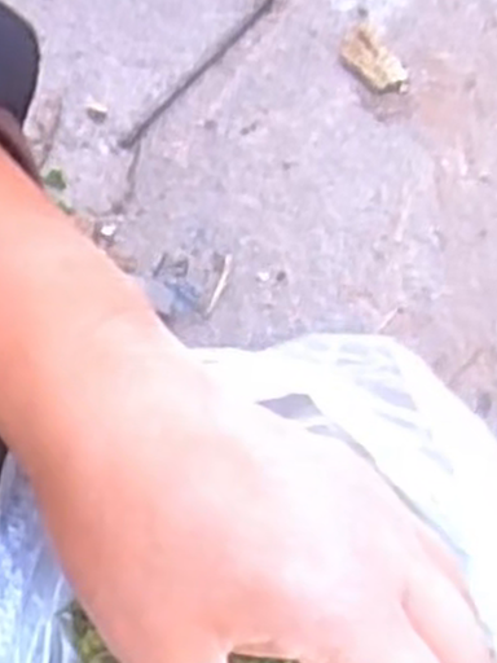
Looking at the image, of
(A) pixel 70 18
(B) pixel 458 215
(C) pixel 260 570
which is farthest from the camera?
(A) pixel 70 18

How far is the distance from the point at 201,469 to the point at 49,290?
57mm

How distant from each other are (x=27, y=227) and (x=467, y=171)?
0.59 metres

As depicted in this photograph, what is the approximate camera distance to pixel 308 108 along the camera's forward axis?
833 mm

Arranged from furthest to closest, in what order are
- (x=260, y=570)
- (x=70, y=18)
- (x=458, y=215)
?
(x=70, y=18)
(x=458, y=215)
(x=260, y=570)

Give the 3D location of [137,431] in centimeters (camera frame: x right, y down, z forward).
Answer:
(-2.5, 2.3, 23.8)

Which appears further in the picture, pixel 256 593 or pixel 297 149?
pixel 297 149

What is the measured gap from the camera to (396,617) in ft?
0.77

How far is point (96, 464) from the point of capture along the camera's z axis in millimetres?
235

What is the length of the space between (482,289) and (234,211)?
197 millimetres

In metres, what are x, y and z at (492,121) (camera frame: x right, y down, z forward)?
(0.192, -0.165, 0.816)

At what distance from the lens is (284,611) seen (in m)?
0.23

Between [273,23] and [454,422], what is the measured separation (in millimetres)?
651

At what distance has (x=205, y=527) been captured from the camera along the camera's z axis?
0.23 metres

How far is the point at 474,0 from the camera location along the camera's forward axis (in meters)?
0.88

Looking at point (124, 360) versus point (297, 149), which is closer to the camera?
point (124, 360)

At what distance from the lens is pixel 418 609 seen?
245 mm

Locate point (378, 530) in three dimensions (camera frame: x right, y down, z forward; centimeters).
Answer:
(3.2, 4.8, 24.8)

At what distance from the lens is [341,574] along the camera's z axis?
0.23 m

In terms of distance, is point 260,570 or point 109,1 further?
point 109,1

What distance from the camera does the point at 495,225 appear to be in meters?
0.78

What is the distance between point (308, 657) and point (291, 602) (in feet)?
0.05
